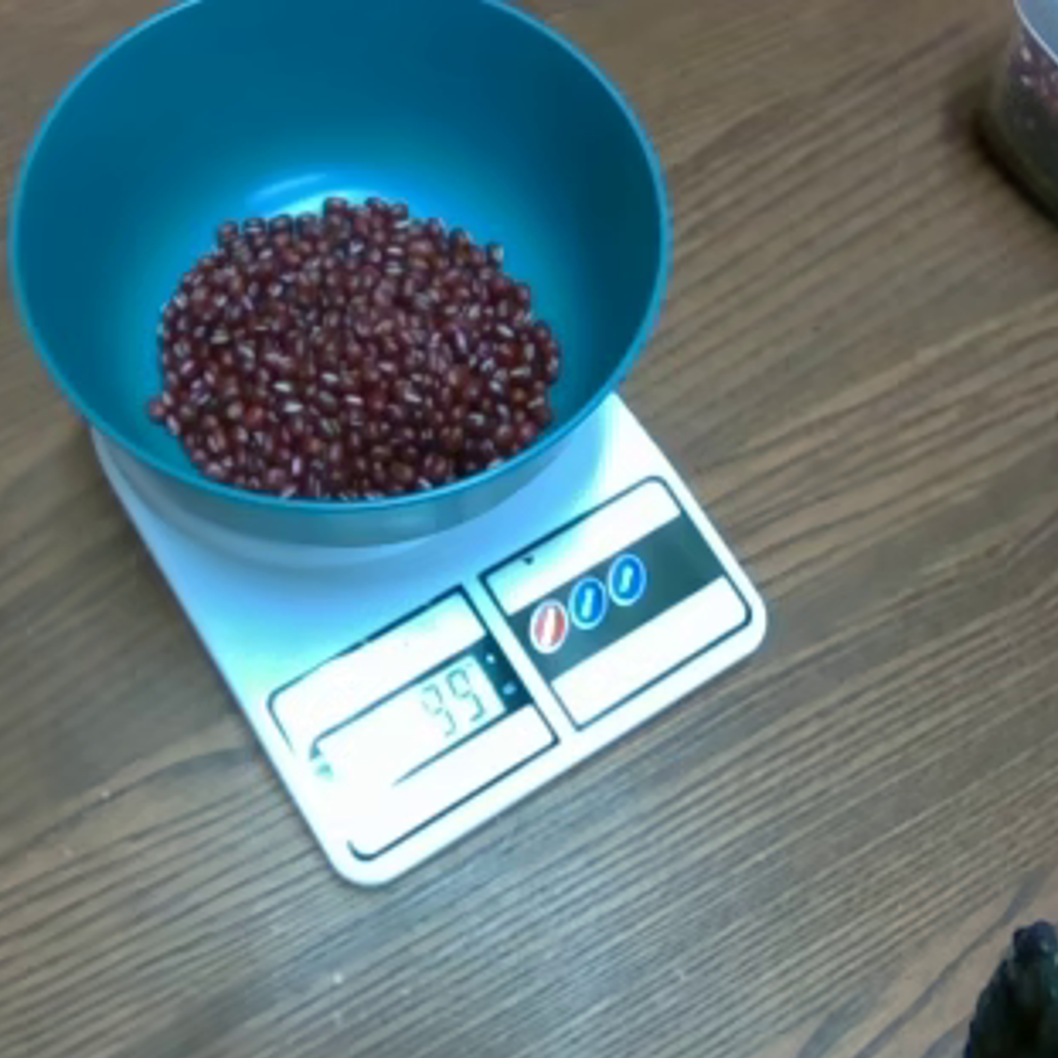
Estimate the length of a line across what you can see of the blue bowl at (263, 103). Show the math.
Actual size ~ 16.5 cm
Opposite edges: (11, 272), (665, 272)
Size in pixels = 665 - 11 = 654 px
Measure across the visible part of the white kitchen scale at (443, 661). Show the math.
Actual size ~ 15.0 cm
Opposite edges: (222, 669), (641, 429)
Size in pixels = sqrt((641 - 222)**2 + (669 - 429)**2) = 483 px
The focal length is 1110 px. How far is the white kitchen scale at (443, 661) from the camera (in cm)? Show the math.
Distance = focal length * actual size / size in pixels = 1110 * 15.0 / 483 = 34.5 cm
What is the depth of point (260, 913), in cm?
31.9
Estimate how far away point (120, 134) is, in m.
0.31
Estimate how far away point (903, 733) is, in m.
0.34
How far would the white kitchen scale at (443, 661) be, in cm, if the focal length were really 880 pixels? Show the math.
Distance = focal length * actual size / size in pixels = 880 * 15.0 / 483 = 27.3 cm
